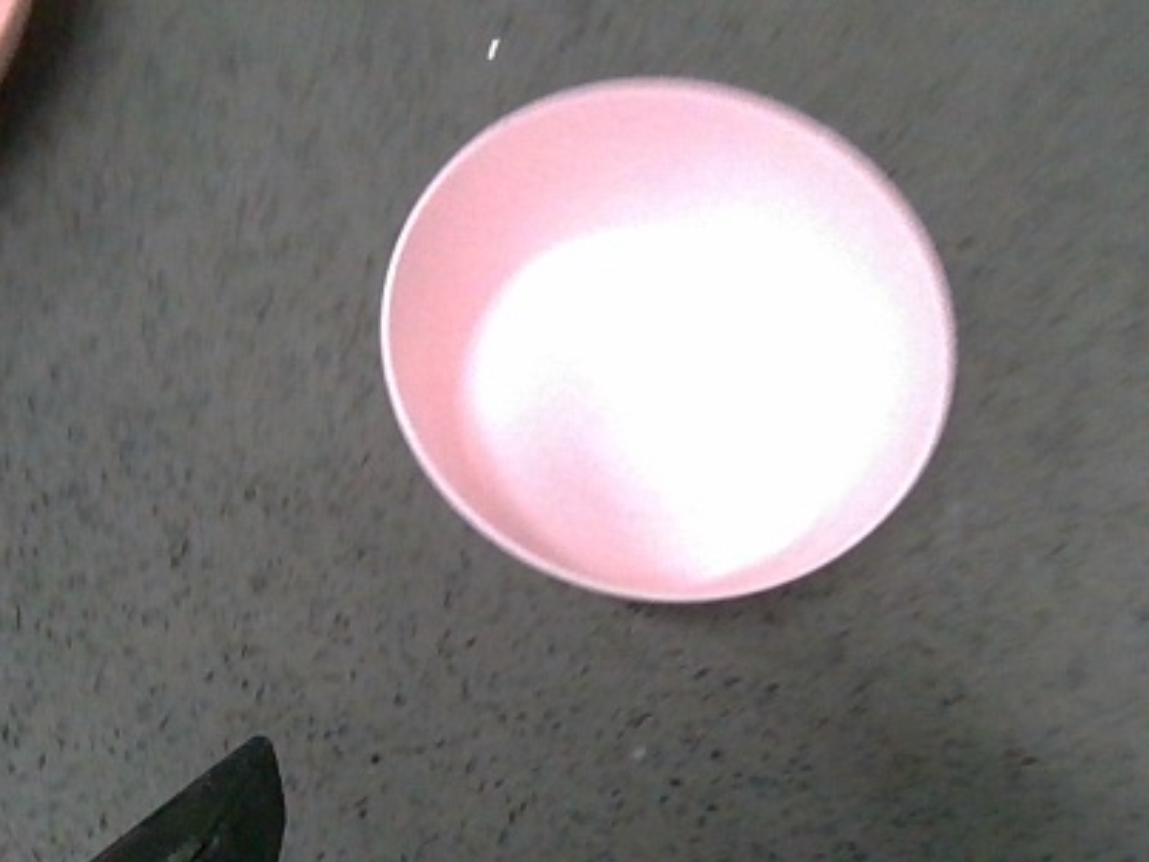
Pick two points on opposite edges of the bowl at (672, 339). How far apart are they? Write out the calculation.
Actual size ≈ 12.3 cm
Edges: (382, 341), (954, 341)
Size in pixels = 954 - 382 = 572 px
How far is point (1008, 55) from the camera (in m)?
0.333
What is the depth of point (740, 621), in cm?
27.0
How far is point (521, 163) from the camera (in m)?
0.260
